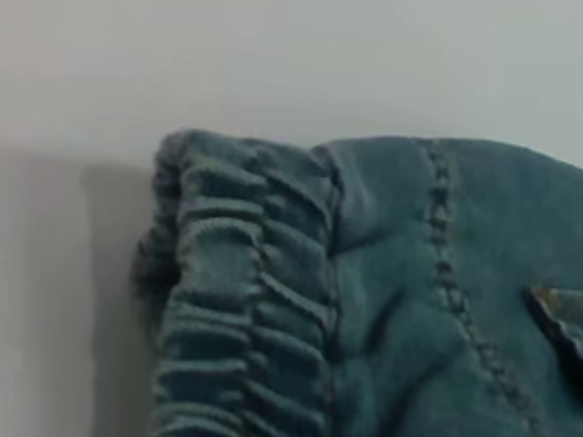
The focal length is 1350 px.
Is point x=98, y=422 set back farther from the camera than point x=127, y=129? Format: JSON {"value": false}
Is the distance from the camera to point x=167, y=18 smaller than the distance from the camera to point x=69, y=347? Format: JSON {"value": false}
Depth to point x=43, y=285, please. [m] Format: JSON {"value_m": 0.268}
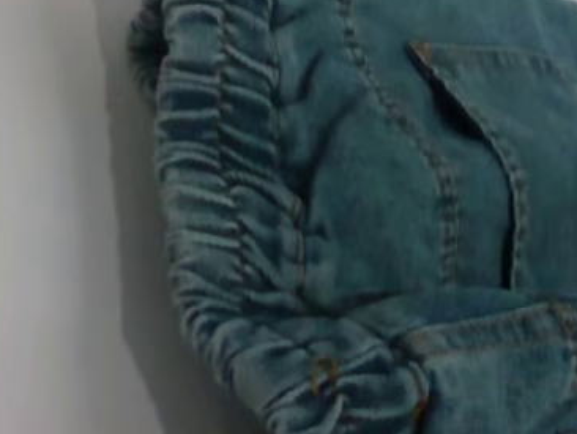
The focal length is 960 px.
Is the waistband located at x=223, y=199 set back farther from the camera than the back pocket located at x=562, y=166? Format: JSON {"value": false}
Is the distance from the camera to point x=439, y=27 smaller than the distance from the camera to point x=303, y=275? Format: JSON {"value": false}
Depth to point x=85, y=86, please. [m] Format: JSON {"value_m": 0.267}
